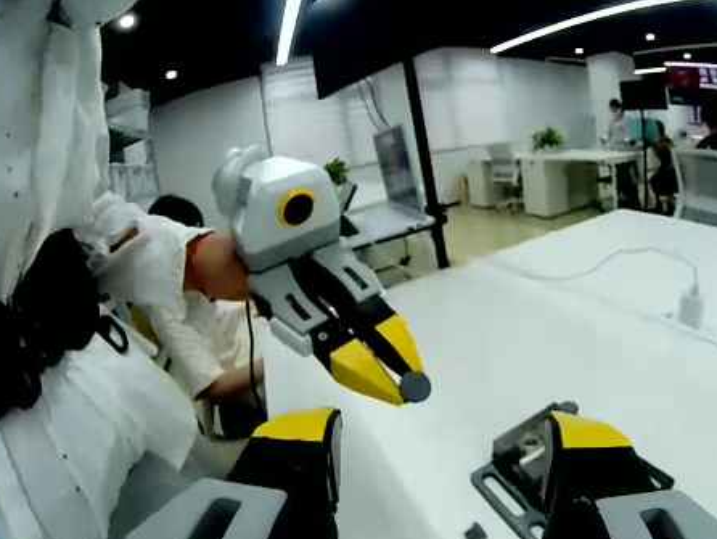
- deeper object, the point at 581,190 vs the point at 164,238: point at 581,190
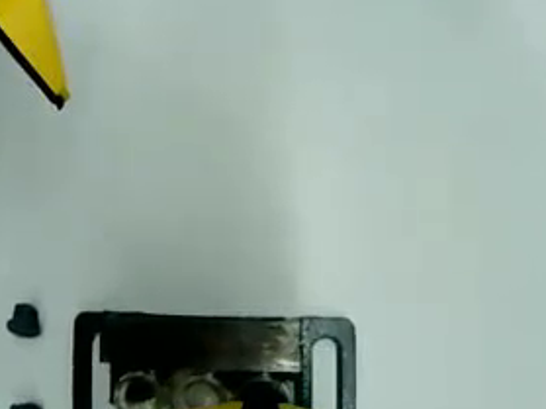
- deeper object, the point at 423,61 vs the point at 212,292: point at 423,61
